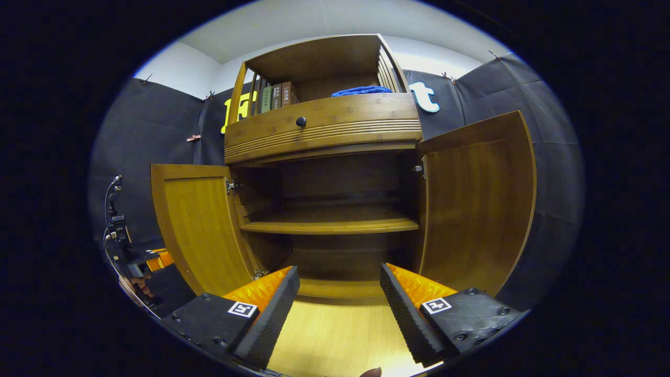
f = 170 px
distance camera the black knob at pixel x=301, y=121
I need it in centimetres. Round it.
37
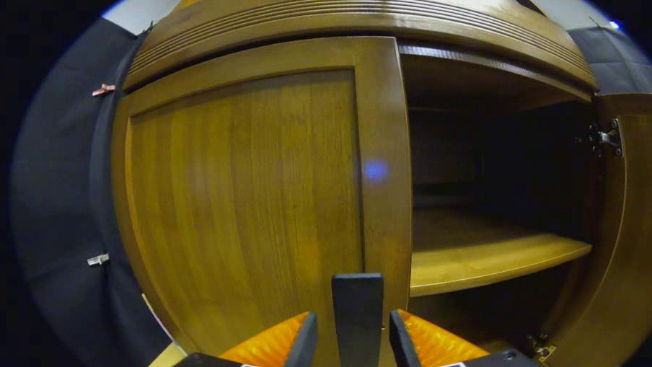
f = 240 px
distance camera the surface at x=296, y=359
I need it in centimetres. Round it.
8
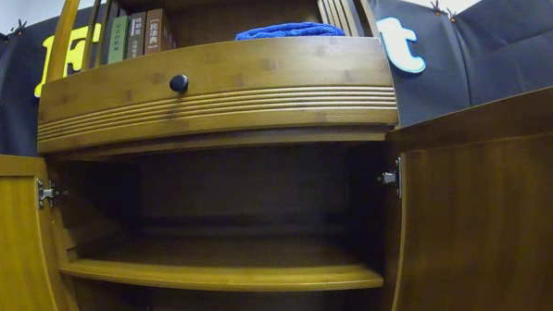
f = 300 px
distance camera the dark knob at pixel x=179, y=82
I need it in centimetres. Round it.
38
